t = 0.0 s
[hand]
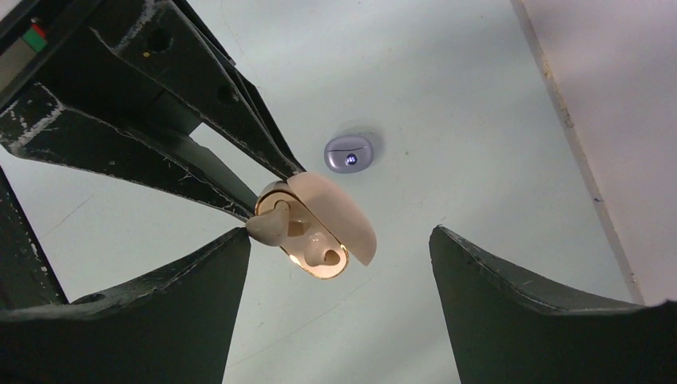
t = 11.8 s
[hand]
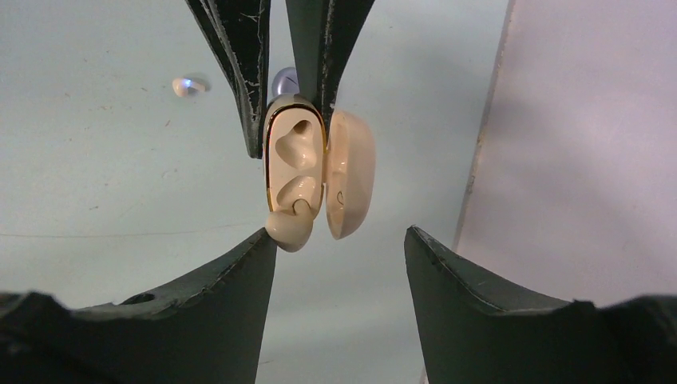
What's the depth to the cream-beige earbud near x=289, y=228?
130 millimetres
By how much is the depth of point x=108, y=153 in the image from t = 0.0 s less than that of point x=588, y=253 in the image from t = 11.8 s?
329 millimetres
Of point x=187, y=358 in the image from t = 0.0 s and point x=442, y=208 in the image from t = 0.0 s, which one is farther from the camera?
Point x=442, y=208 in the image from t = 0.0 s
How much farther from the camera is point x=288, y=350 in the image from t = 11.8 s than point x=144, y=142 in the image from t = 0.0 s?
366 millimetres
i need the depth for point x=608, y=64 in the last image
439 millimetres
